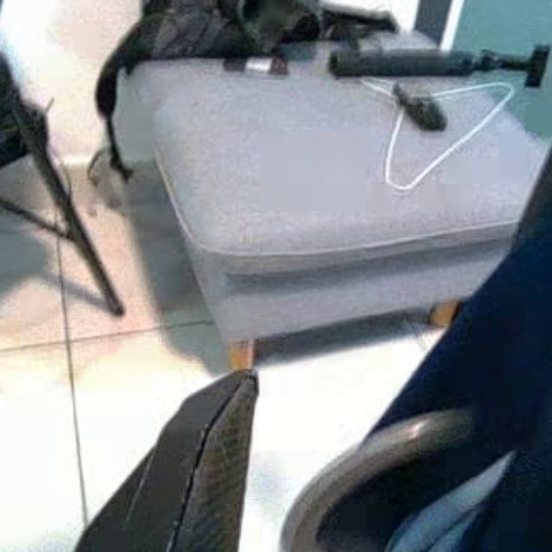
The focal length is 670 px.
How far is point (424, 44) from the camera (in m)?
1.07
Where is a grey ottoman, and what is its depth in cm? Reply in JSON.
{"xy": [301, 238], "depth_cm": 74.5}
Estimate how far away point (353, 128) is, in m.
0.86
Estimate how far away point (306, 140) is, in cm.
82.4
